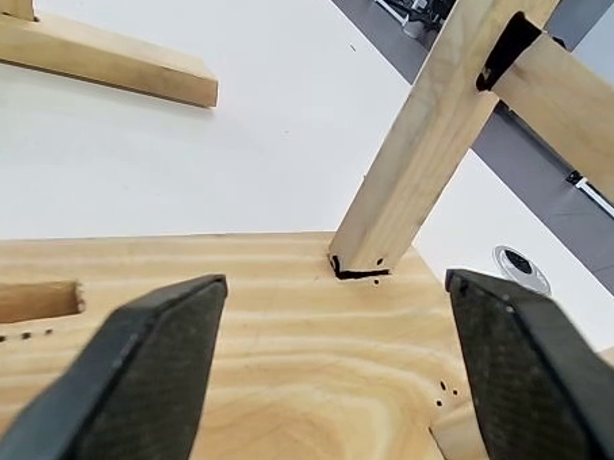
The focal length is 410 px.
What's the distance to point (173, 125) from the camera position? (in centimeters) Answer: 24.9 cm
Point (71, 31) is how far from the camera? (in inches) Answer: 9.7 in
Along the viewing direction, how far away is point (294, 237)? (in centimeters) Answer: 21.0 cm
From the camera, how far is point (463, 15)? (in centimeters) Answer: 14.7 cm
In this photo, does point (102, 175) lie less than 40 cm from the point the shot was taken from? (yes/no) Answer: Yes
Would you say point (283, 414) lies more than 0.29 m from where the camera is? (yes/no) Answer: No
